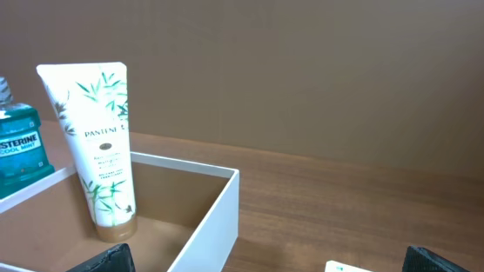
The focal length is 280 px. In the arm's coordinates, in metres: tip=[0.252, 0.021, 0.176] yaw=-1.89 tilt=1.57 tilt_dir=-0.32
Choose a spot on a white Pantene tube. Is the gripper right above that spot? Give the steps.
White Pantene tube: at (85, 87)
Going straight down, the gripper lands: below the picture
Gap right in the picture ~ -0.192 m
Gap up in the picture ~ 0.209 m
Picture right, in the arm's axes = (cos(yaw), sin(yaw)) = (cos(-1.89), sin(-1.89)) = (-0.314, -0.949)
Picture up, in the arm's axes = (-sin(yaw), cos(yaw)) = (0.949, -0.314)
Move = gap right * picture right + gap up * picture up = -0.192 * (-0.314, -0.949) + 0.209 * (0.949, -0.314) = (0.259, 0.117) m
New position = tip + move = (0.252, 0.021) + (0.259, 0.117) = (0.511, 0.138) m
Distance to move = sqrt(0.259**2 + 0.117**2) = 0.284 m
Lined up (within 0.02 m)? 0.284 >= 0.02, so no
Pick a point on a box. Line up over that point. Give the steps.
Box: at (183, 218)
Going straight down, the gripper lands: below the picture
Gap right in the picture ~ -0.112 m
Gap up in the picture ~ 0.238 m
Picture right, in the arm's axes = (cos(yaw), sin(yaw)) = (cos(-1.89), sin(-1.89)) = (-0.314, -0.949)
Picture up, in the arm's axes = (-sin(yaw), cos(yaw)) = (0.949, -0.314)
Move = gap right * picture right + gap up * picture up = -0.112 * (-0.314, -0.949) + 0.238 * (0.949, -0.314) = (0.261, 0.032) m
New position = tip + move = (0.252, 0.021) + (0.261, 0.032) = (0.513, 0.053) m
Distance to move = sqrt(0.261**2 + 0.032**2) = 0.263 m
Lined up before the move (within 0.02 m)? 0.263 >= 0.02, so no
